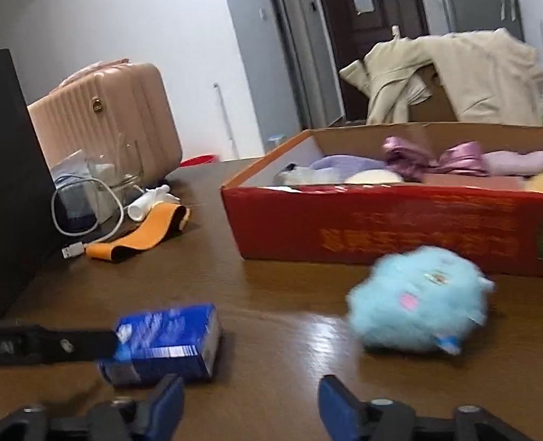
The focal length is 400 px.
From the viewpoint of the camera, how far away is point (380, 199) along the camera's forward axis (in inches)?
11.19

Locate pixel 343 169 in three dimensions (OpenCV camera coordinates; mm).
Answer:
(82, -59, 453)

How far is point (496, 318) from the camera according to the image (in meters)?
0.226

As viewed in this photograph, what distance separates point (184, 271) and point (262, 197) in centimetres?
11.2

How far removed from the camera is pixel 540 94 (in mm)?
862

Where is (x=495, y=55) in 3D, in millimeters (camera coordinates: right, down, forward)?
(592, -464, 888)

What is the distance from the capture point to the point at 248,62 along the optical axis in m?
2.794

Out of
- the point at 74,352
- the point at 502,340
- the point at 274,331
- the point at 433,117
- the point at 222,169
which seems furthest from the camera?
the point at 433,117

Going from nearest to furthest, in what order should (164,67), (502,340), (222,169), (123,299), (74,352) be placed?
(74,352)
(502,340)
(123,299)
(222,169)
(164,67)

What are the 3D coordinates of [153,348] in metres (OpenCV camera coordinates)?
(-0.073, 0.078, 0.232)

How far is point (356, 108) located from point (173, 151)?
167.86 inches

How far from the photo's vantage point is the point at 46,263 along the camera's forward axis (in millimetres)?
493

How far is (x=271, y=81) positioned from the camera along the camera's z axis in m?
3.143

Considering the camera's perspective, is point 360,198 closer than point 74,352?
No

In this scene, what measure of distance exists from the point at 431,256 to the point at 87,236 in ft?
1.601

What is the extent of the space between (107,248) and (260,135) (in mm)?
2567

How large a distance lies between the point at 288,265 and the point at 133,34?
3162 mm

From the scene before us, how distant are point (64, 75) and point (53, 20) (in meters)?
0.582

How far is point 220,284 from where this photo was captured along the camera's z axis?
33.8 centimetres

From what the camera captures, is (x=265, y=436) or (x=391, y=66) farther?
(x=391, y=66)

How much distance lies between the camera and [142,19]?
2.773 metres

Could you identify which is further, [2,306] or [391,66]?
[391,66]

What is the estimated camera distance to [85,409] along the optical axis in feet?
0.731
